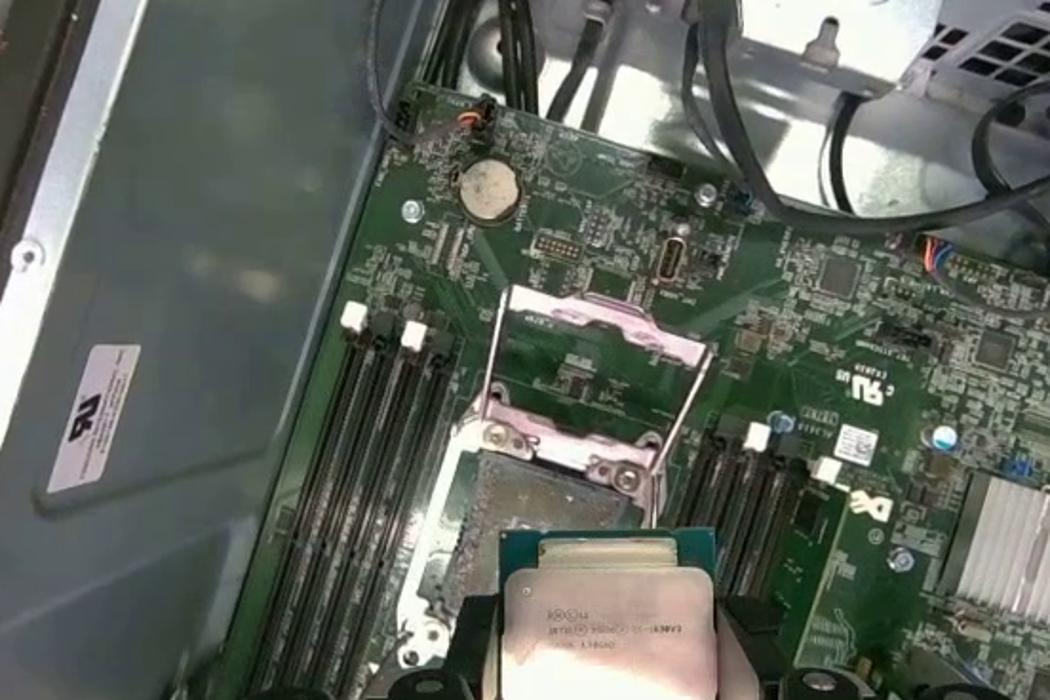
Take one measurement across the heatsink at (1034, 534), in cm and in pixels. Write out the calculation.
Real span ~ 4.2 cm
Opposite edges: (1011, 612), (1048, 490)
Span in pixels = sqrt((1048 - 1011)**2 + (612 - 490)**2) = 127 px
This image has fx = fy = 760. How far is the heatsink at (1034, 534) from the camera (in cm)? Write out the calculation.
Distance from the camera = focal length * real span / span in pixels = 760 * 4.2 / 127 = 25.1 cm
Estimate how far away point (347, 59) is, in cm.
21.5
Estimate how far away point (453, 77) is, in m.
0.273
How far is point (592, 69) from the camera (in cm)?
27.6
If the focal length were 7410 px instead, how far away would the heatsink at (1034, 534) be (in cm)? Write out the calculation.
Distance from the camera = focal length * real span / span in pixels = 7410 * 4.2 / 127 = 245.1 cm
